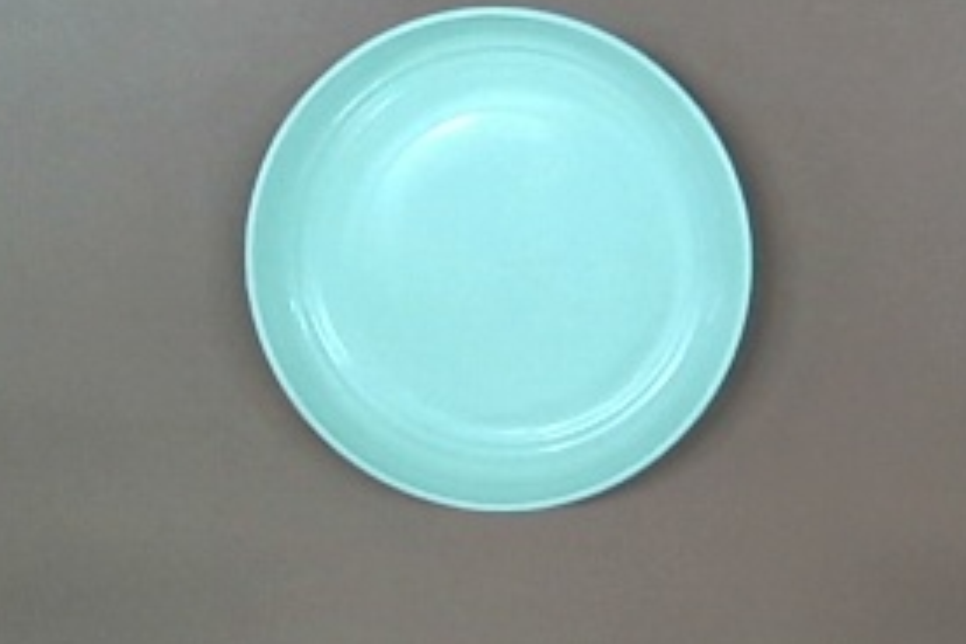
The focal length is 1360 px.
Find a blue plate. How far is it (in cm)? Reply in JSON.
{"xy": [495, 236], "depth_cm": 54.7}
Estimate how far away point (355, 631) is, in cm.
57.4
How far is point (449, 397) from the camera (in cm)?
55.5
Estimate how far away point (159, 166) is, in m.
0.551
